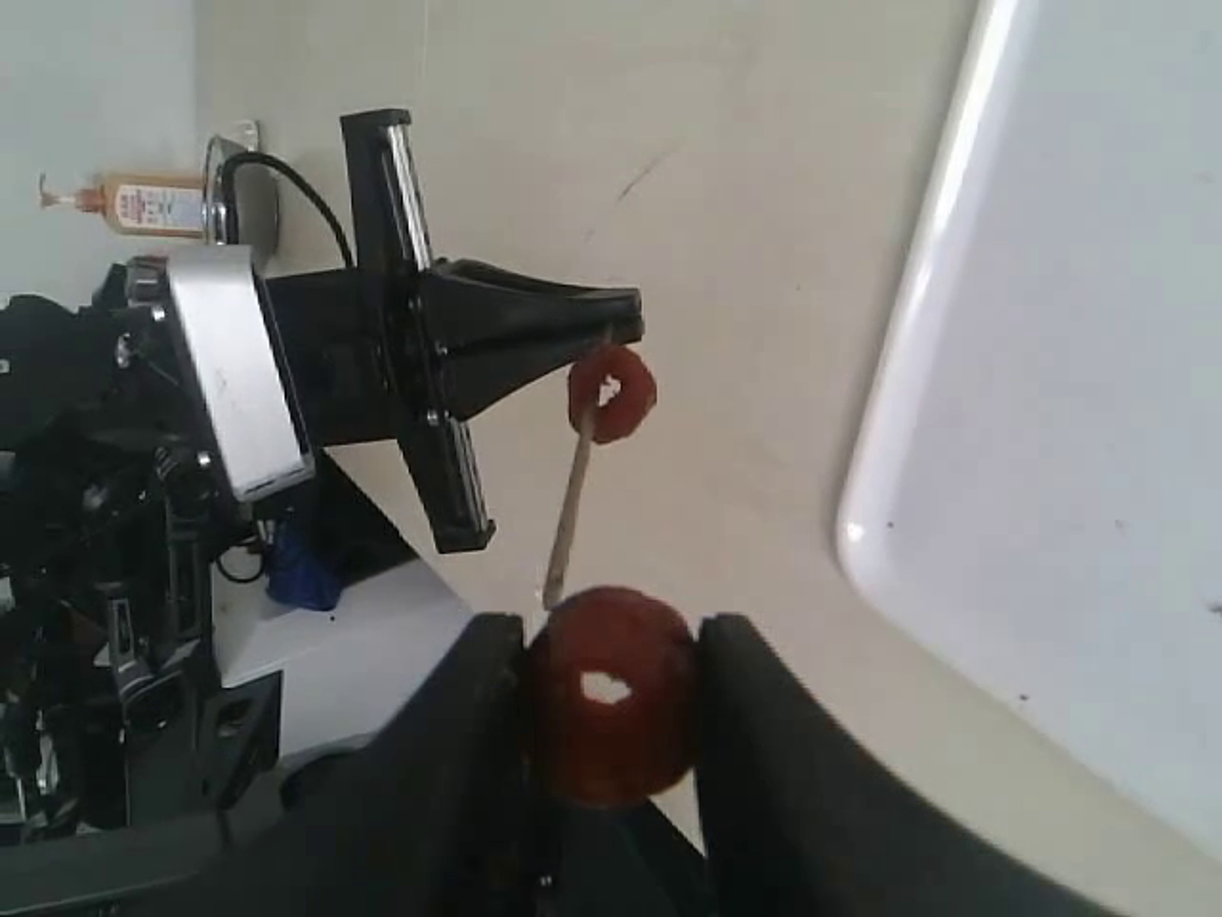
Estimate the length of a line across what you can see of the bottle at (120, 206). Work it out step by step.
Actual size: about 8.6 cm
Opposite edges: (119, 232), (123, 175)
Apparent size = sqrt((123 - 119)^2 + (232 - 175)^2) = 57 px
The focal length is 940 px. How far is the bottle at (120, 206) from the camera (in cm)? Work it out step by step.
Depth = focal length * actual size / apparent size = 940 * 8.6 / 57 = 141.8 cm
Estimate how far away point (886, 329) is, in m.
0.387
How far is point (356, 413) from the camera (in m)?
0.310
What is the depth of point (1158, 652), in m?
0.298
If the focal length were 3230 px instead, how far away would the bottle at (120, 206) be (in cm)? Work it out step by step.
Depth = focal length * actual size / apparent size = 3230 * 8.6 / 57 = 487.3 cm
